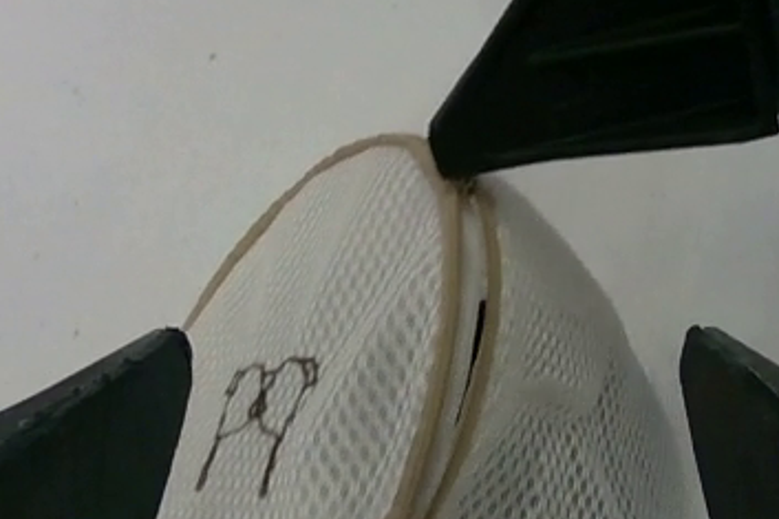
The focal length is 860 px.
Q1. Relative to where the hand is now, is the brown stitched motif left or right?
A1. left

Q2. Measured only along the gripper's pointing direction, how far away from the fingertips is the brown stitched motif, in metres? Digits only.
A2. 0.031

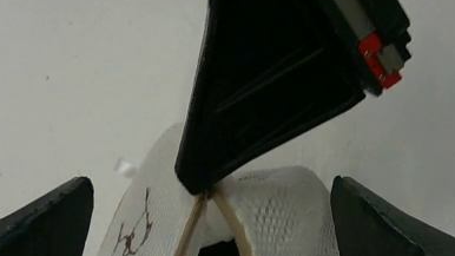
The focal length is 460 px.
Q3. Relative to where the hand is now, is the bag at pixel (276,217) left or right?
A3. right

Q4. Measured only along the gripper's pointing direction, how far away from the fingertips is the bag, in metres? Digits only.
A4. 0.018

